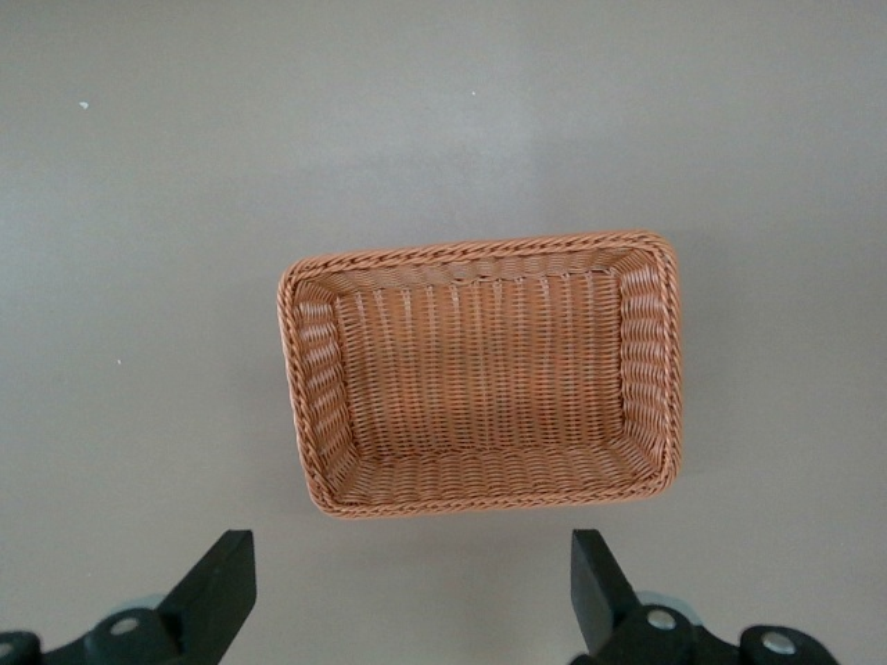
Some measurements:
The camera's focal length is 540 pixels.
Side to side, the width of the brown basket is about 0.237 m.
In camera coordinates, the brown basket has a depth of 0.527 m.
Based on the photo, the length of the brown basket is estimated at 0.337 m.
